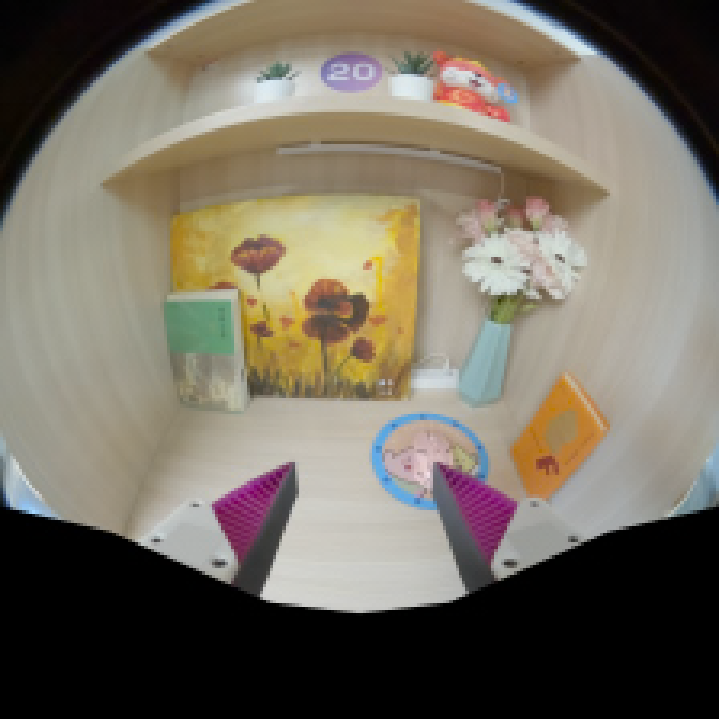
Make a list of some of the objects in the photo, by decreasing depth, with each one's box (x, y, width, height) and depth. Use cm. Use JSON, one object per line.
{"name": "white power strip", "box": [411, 369, 48, 19], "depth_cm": 61.7}
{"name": "light blue vase", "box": [459, 318, 51, 90], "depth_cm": 50.9}
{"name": "poppy flower painting", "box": [170, 196, 250, 205], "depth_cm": 48.4}
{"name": "green book", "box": [164, 289, 86, 125], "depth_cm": 47.3}
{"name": "round blue coaster", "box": [372, 414, 116, 96], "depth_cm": 41.3}
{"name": "flower bouquet", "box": [456, 196, 131, 208], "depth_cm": 35.2}
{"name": "orange book", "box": [510, 372, 100, 126], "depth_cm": 33.1}

